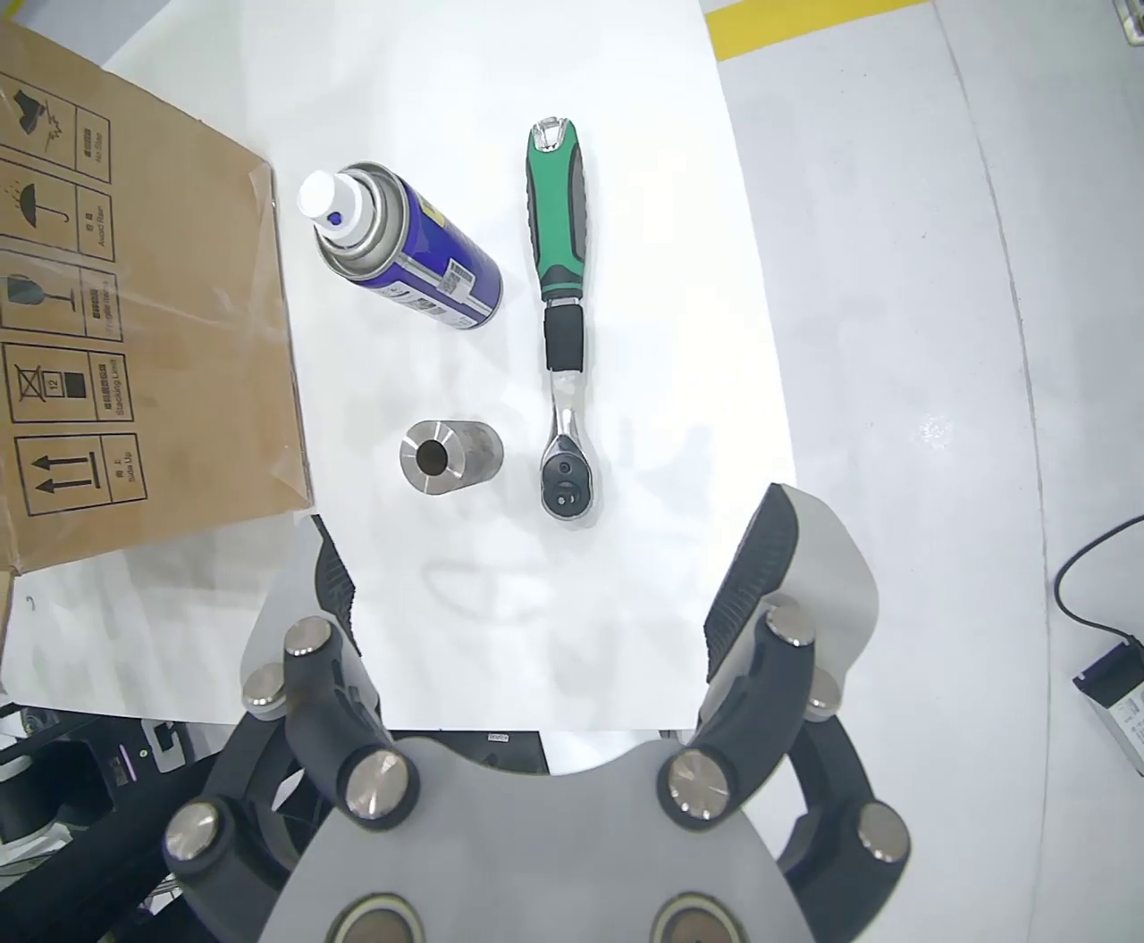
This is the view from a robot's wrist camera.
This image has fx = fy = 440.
The overall length of the metal cylinder seen at [447, 456] works out to 5.6 centimetres.
The span of the metal cylinder seen at [447, 456] from edge to edge is 3.5 centimetres.
As the crow flies, the metal cylinder seen at [447, 456] to the green-handled ratchet seen at [558, 214] is 13.3 centimetres.
The spray can seen at [379, 234] has a depth from the camera of 15.6 centimetres.
